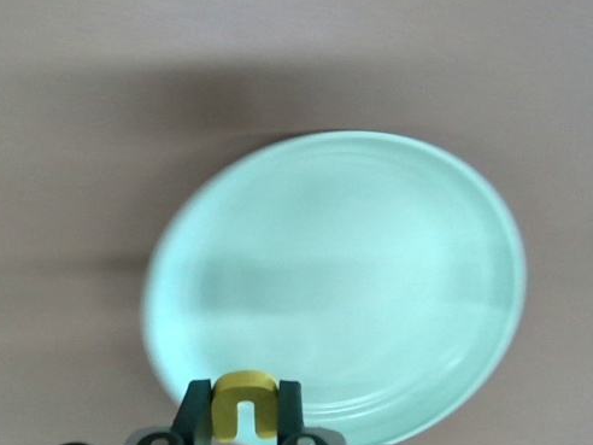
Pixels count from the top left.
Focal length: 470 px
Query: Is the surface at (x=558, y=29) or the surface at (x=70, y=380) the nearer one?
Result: surface at (x=558, y=29)
